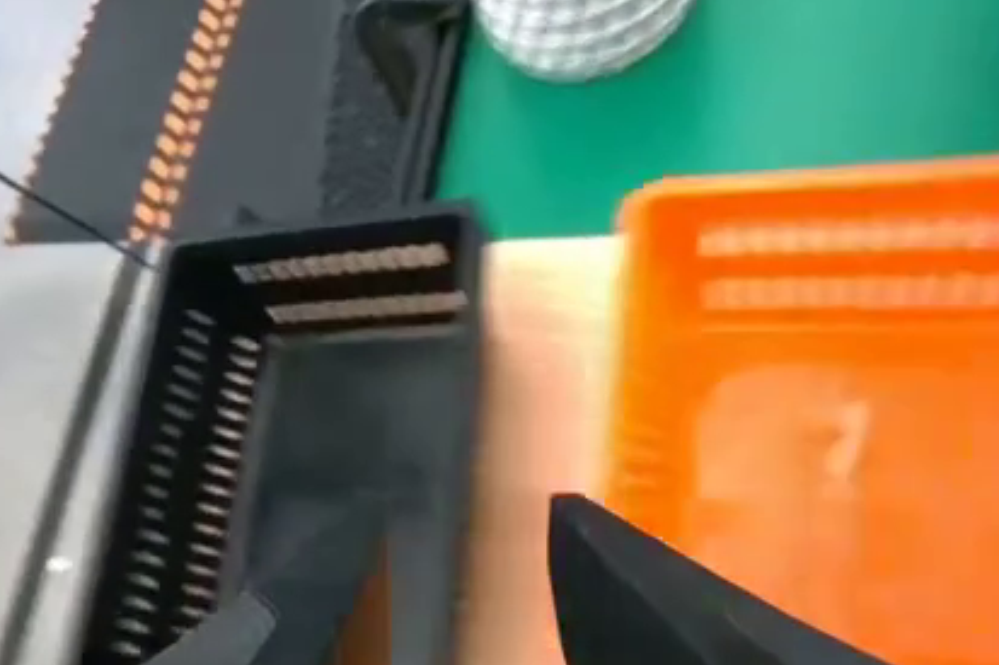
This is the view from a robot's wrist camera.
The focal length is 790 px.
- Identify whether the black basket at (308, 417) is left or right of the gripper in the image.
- From what I can see, left.
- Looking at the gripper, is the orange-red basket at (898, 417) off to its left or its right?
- I'd say right.
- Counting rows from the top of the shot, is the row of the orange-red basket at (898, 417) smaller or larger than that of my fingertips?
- The row number is smaller for the orange-red basket at (898, 417).
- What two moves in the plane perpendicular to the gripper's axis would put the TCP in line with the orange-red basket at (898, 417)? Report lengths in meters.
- It's 0.127 m to the right and 0.023 m down in the gripper's frame.
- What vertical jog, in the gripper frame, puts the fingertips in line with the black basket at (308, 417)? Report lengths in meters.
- The up/down move of the end effector in its own frame that lines it up with the black basket at (308, 417) is 0.050 m down.
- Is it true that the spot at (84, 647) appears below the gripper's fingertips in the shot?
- Yes.
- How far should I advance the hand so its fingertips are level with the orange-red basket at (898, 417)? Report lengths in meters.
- Roughly 0.103 m.
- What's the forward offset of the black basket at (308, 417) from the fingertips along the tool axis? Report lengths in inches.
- About 6.8 in.
